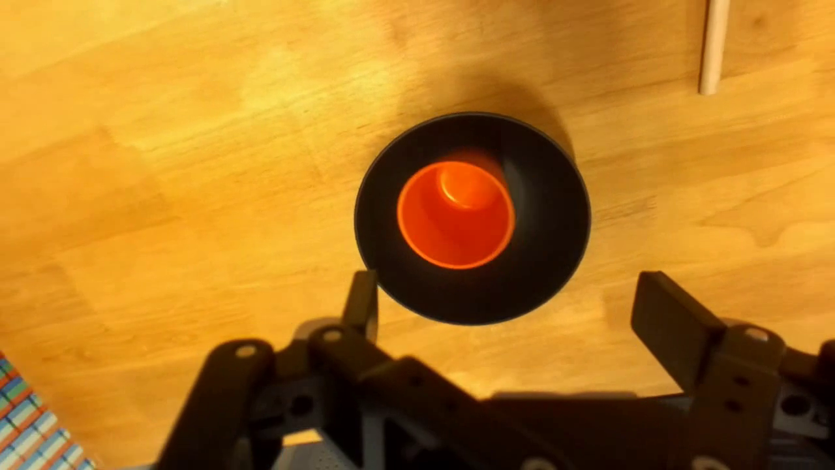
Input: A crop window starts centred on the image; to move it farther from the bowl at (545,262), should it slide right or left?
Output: Left.
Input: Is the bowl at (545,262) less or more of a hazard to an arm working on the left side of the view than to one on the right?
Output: Less.
